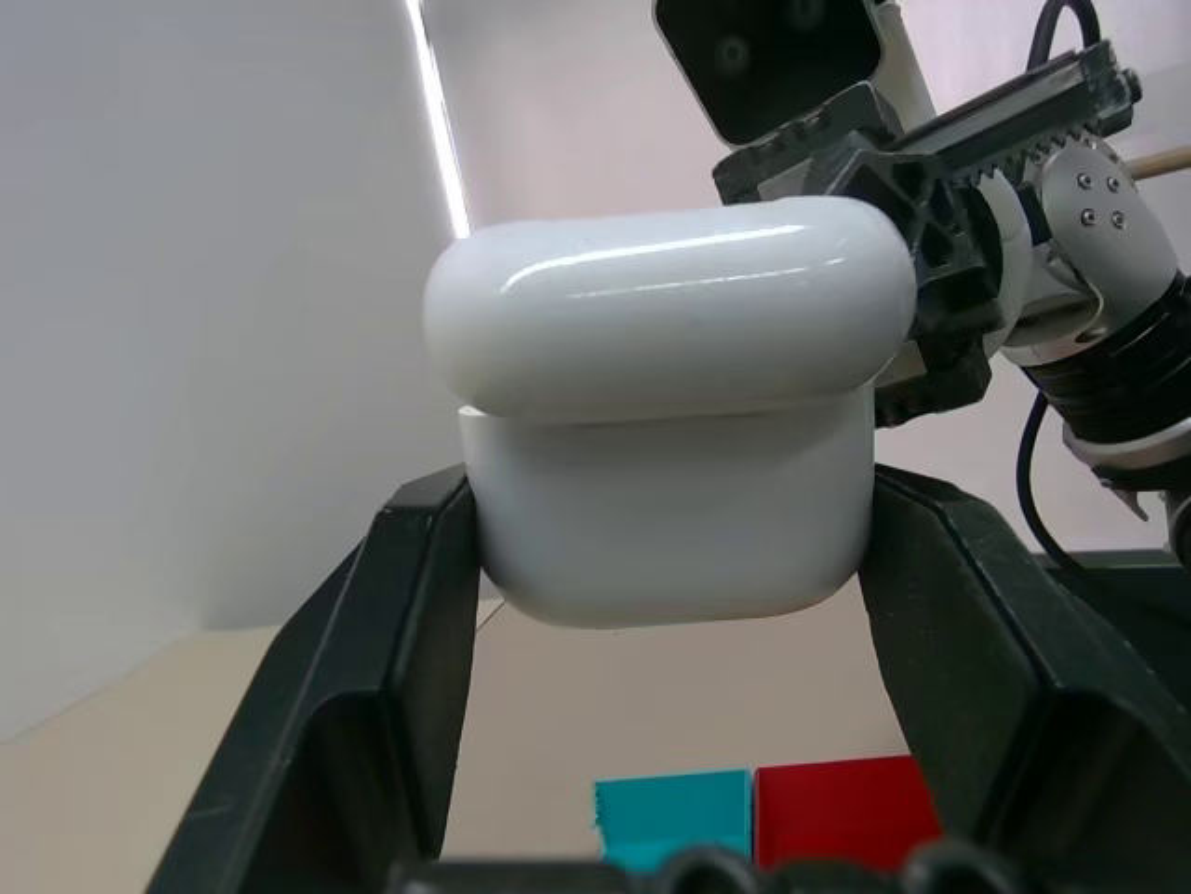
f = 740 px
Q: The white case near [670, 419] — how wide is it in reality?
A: 4.7 cm.
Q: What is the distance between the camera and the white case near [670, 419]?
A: 8.1 cm.
